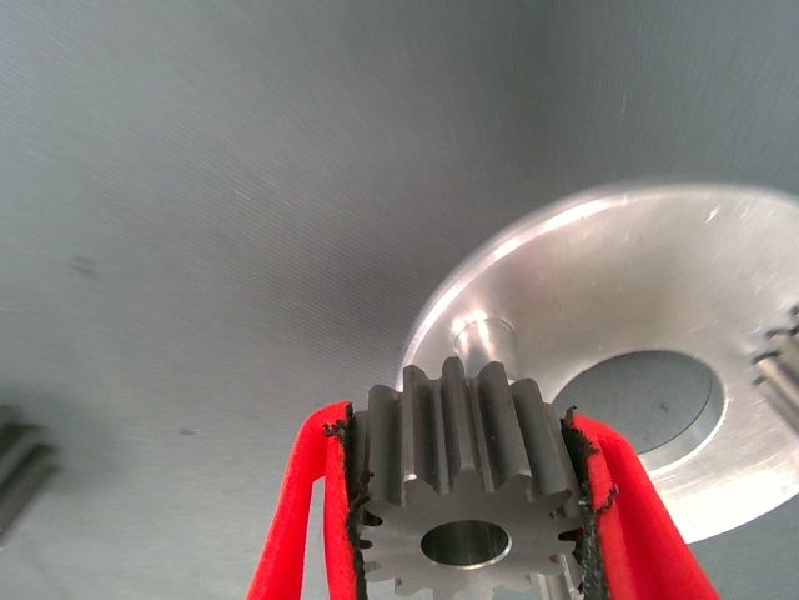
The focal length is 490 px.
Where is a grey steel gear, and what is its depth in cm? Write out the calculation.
Pixel: (462, 456)
Opposite edges: (366, 486), (571, 470)
Size in the image = √((571 - 366)² + (486 - 470)²) = 206 px
Actual size ≈ 3.3 cm
Distance from the camera = focal length × actual size / size in the image = 490 × 3.3 / 206 = 7.8 cm
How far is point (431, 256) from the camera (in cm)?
12.2
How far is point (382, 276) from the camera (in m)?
0.125
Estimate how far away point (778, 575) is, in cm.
19.4
